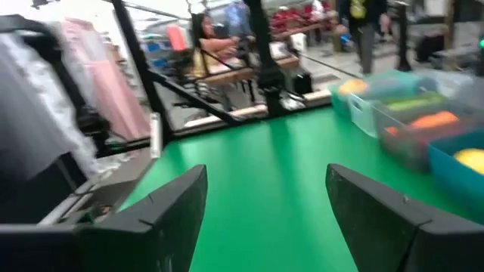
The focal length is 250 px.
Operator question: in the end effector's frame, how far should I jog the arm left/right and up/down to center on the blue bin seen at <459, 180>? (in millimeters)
Right: 249 millimeters, down: 98 millimeters

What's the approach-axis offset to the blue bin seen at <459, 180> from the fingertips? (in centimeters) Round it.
16 centimeters

